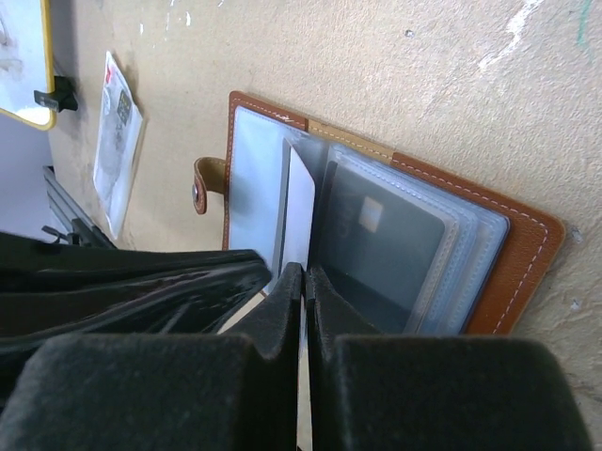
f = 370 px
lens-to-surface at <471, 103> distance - 0.110 m
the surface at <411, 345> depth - 0.034 m
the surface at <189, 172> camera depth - 0.254 m
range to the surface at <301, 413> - 0.088 m
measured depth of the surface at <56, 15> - 0.410 m
